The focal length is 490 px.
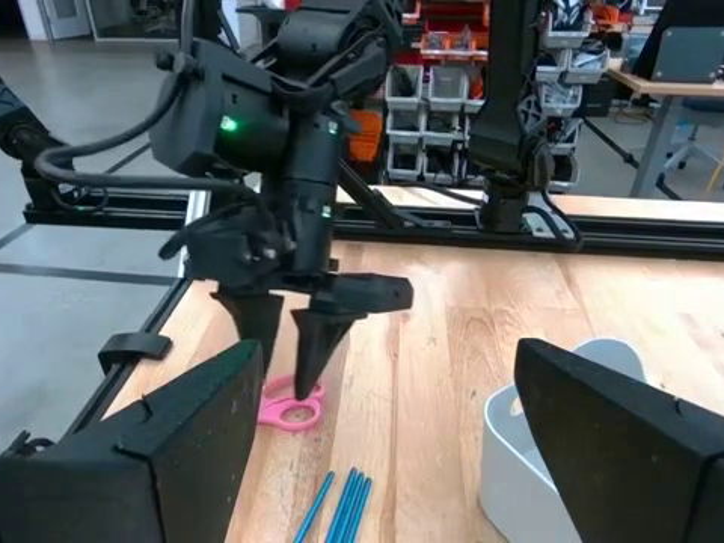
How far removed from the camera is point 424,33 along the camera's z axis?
2103mm

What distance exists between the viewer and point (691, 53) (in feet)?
6.076

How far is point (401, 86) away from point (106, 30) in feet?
18.852

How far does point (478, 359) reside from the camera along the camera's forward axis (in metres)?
0.444

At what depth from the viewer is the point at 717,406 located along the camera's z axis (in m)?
0.403

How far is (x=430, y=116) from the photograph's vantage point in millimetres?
2185

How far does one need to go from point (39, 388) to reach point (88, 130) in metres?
2.731

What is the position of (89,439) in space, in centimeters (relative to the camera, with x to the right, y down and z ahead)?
(-3.5, 2.2, 6.1)

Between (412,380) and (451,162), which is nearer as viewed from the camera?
(412,380)

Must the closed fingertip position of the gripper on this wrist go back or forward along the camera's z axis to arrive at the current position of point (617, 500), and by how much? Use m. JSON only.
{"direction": "back", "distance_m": 0.035}

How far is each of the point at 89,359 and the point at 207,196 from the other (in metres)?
1.394

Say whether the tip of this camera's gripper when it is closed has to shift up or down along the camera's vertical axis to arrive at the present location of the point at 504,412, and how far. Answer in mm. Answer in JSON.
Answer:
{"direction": "down", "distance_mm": 70}

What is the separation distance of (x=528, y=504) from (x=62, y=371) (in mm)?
1747

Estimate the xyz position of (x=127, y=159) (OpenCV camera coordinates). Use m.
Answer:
(-1.457, -0.698, 2.963)

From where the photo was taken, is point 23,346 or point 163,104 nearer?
point 163,104

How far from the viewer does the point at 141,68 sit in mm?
5206

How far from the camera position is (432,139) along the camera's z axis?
217.5 centimetres

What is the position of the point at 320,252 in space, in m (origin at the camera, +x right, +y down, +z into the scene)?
(-0.029, -0.013, 0.338)

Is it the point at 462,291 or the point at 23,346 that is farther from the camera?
the point at 23,346

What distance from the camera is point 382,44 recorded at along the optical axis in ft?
1.129

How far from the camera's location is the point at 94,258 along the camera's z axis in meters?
2.249

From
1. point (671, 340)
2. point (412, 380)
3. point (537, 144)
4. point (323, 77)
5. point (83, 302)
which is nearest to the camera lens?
point (323, 77)

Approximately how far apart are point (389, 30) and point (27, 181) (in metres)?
0.531

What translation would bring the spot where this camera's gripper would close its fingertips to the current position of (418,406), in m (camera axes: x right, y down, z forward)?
(0.039, 0.089, 0.286)

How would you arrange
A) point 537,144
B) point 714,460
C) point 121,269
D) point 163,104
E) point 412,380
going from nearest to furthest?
point 714,460 < point 163,104 < point 412,380 < point 537,144 < point 121,269

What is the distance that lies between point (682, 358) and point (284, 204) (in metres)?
0.385

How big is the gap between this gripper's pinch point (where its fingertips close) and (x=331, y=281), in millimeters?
207
